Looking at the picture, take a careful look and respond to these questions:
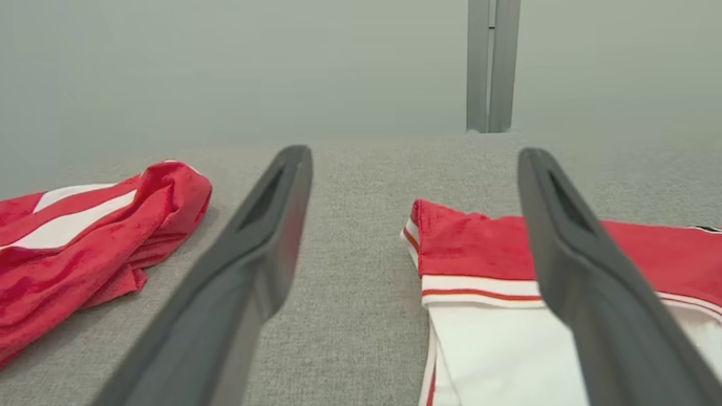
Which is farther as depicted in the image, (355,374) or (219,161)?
(219,161)

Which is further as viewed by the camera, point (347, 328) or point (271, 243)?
point (347, 328)

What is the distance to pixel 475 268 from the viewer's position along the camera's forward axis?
1.005ft

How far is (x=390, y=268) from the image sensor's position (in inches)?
13.69

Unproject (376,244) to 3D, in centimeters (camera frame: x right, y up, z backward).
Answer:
(1.2, -2.9, -37.0)

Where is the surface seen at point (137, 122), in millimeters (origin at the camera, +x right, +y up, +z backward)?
(-372, 137, -869)

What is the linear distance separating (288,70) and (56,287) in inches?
22.15

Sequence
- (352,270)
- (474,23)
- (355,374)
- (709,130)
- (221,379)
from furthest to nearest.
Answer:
(474,23)
(709,130)
(352,270)
(355,374)
(221,379)

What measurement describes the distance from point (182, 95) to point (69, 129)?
0.211 metres

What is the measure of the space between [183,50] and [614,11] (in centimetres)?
67.7

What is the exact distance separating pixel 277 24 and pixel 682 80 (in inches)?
26.12

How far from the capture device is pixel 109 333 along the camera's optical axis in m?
0.326

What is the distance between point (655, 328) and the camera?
69mm

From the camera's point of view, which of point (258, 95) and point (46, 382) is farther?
point (258, 95)

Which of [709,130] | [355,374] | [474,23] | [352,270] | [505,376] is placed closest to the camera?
[505,376]

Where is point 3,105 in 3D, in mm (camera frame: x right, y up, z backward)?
(-596, 164, -865)

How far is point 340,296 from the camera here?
13.04 inches

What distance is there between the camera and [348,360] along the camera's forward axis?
0.293 meters

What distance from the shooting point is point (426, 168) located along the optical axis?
0.463 meters

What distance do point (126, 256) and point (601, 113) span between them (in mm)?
752

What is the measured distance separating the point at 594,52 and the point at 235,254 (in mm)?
831

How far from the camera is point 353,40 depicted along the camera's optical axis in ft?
2.555

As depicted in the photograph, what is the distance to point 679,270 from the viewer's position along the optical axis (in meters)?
0.292
